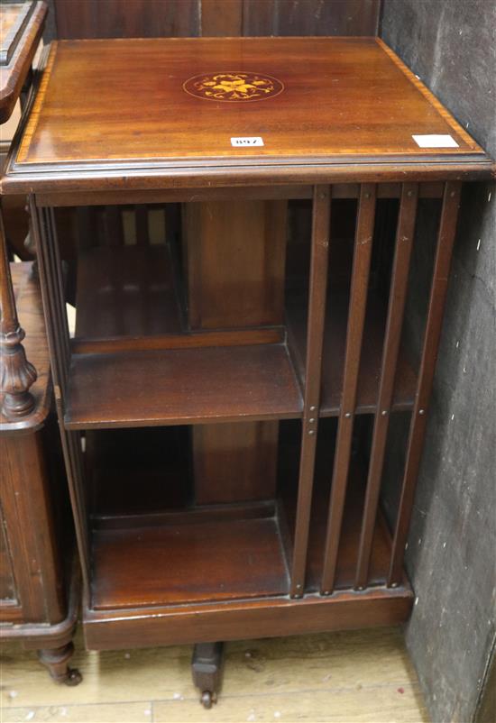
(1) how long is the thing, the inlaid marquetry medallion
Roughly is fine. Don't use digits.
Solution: eleven centimetres
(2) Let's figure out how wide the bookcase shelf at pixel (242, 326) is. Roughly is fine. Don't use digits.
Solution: forty-eight centimetres
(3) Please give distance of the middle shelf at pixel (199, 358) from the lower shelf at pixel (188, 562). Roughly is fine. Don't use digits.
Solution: twenty-nine centimetres
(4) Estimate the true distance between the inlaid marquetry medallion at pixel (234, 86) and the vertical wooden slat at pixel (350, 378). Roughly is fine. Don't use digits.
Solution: thirty-six centimetres
